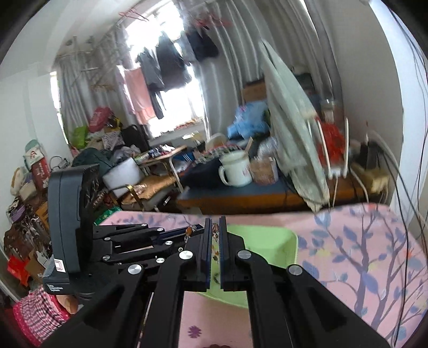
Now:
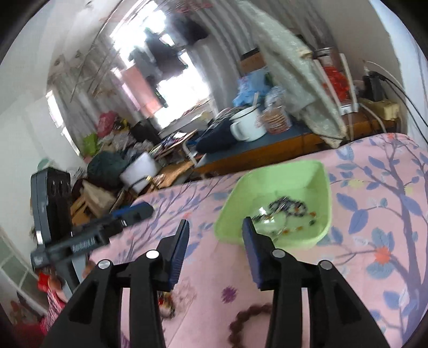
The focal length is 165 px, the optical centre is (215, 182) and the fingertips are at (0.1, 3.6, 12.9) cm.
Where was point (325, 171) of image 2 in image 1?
[297, 241]
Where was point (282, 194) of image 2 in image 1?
[254, 250]
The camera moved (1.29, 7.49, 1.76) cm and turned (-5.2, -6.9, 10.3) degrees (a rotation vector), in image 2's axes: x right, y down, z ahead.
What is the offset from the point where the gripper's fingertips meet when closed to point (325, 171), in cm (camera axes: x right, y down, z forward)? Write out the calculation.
In image 1: (297, 241)
Lens distortion: too large to triangulate
Depth by eye ≈ 21.7 cm
Right of the camera ≈ 17.3 cm
Down from the camera ≈ -1.7 cm
Offset = (right, down, depth) - fingertips = (17.3, -1.7, 21.7) - (0.1, 3.6, 12.9) = (17.2, -5.3, 8.8) cm
If I closed now, would that point be between the fingertips? no
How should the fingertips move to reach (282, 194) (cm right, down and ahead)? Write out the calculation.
In image 1: (254, 250)
Lens distortion: too large to triangulate
Depth by eye ≈ 30.4 cm
Right of the camera ≈ 13.1 cm
Down from the camera ≈ 2.3 cm
Offset = (right, down, depth) - fingertips = (13.1, 2.3, 30.4) - (0.1, 3.6, 12.9) = (13.0, -1.3, 17.5) cm
If I closed now, would that point be between the fingertips? no
